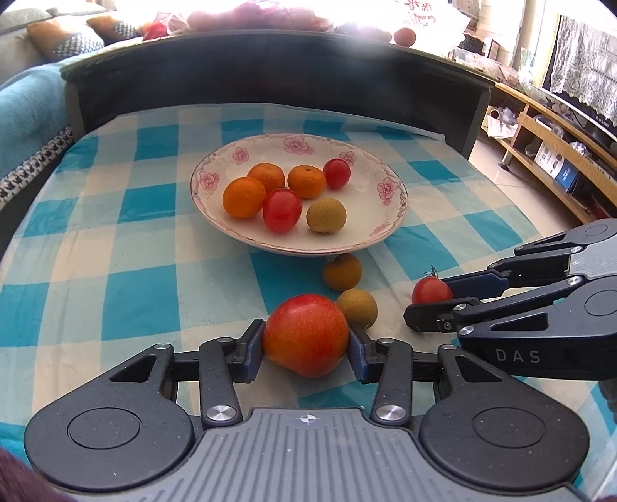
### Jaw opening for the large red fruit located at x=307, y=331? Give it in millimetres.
39

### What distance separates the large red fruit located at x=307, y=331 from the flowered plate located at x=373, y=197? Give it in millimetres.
175

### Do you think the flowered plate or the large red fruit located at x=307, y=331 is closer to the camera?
large red fruit

